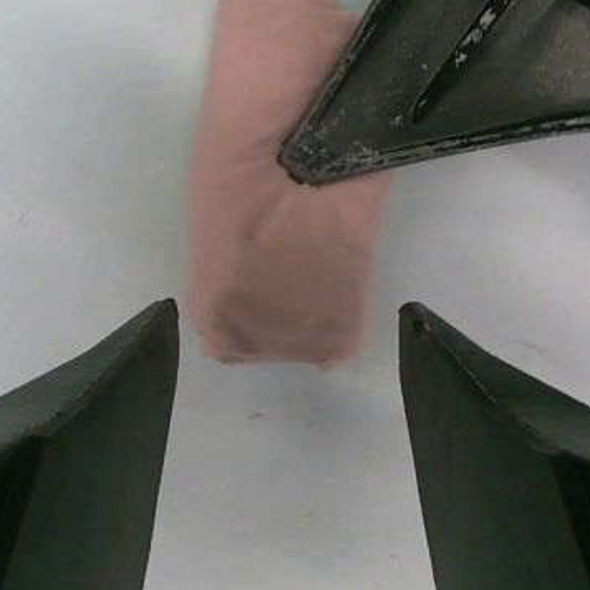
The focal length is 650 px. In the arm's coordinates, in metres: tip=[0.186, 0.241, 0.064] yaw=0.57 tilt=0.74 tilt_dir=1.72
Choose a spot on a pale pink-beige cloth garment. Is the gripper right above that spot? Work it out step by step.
Pale pink-beige cloth garment: pixel (280, 249)
Going straight down, the gripper lands at: (258, 289)
Gap right in the picture ≈ 0.006 m
Gap up in the picture ≈ 0.011 m
Picture right, in the arm's axes = (cos(yaw), sin(yaw)) = (cos(0.57), sin(0.57)) = (0.842, 0.540)
Picture up, in the arm's axes = (-sin(yaw), cos(yaw)) = (-0.540, 0.842)
Move = gap right × picture right + gap up × picture up = 0.006 × (0.842, 0.540) + 0.011 × (-0.540, 0.842) = (-0.001, 0.013) m
Goal = tip + move = (0.186, 0.241) + (-0.001, 0.013) = (0.185, 0.254) m
Distance to move = √((-0.001)² + 0.013²) = 0.013 m
Lined up (within 0.02 m)? 0.013 < 0.02, so yes
